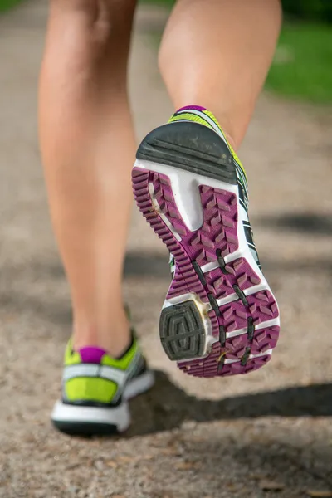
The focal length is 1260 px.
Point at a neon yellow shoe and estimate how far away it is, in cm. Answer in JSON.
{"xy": [100, 390], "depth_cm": 142.7}
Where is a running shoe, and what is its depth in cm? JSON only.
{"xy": [204, 248], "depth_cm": 119.2}
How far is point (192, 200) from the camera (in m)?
1.180
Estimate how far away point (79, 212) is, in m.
1.399
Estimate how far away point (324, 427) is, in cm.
142.7
